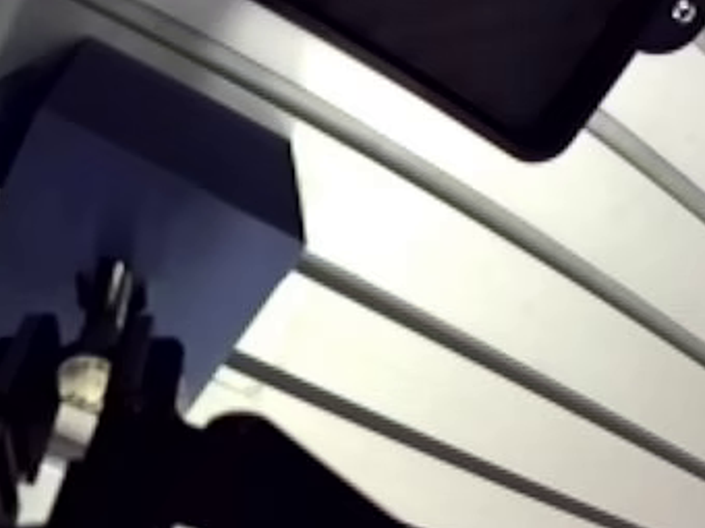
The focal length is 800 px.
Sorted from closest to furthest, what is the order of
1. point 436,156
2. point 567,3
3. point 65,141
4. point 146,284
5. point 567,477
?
point 65,141 → point 146,284 → point 567,3 → point 436,156 → point 567,477

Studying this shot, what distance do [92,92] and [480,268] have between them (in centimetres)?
15.6

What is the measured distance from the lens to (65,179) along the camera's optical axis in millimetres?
181

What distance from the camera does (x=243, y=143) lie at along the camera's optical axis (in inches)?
8.98

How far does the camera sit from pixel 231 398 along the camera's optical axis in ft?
1.01

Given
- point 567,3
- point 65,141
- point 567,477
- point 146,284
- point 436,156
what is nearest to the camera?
point 65,141

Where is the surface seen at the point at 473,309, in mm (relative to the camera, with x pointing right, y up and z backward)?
(46, -17, -300)

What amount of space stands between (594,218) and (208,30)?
154mm

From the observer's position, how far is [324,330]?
0.30 meters

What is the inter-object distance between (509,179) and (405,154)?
3.8cm

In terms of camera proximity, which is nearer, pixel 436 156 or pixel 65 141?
pixel 65 141

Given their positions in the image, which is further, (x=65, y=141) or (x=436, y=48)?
(x=436, y=48)

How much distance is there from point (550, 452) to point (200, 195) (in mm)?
226

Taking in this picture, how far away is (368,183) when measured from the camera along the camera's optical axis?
269 mm

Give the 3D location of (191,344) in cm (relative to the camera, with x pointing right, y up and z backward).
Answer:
(-4.3, -2.2, -20.8)

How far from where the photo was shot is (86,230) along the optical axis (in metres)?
0.19

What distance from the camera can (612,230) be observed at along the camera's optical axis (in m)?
0.29

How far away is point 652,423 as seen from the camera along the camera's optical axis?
1.134 ft

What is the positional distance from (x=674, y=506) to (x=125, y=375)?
0.34 m

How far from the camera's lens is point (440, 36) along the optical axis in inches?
9.59

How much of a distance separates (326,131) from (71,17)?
91 millimetres

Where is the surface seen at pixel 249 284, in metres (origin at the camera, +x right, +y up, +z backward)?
(-0.026, -0.005, -0.202)

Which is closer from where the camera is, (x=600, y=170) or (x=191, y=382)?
(x=191, y=382)
